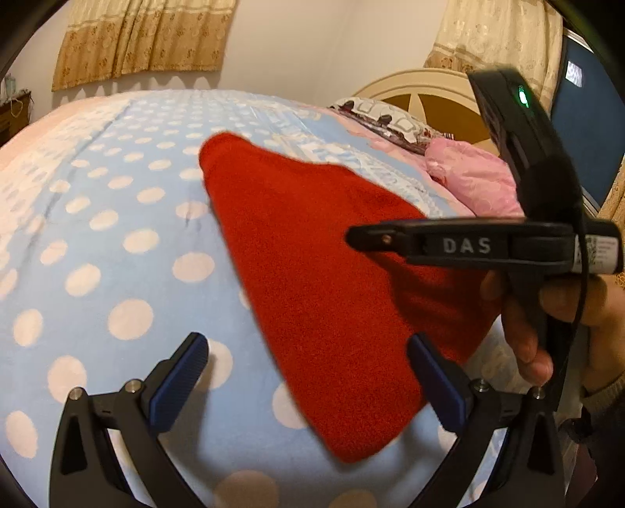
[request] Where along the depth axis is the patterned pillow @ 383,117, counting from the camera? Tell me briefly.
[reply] 89.8 centimetres, roughly.
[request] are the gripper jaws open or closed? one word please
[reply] open
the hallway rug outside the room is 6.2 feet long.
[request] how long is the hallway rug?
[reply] the hallway rug is 6.2 feet long.
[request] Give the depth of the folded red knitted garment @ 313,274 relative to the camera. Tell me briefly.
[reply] Depth: 13.8 centimetres.
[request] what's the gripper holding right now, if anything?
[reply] nothing
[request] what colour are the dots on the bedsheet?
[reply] the dots are a pale cream or off-white colour.
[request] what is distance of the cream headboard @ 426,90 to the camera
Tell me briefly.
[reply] The depth is 93.9 centimetres.
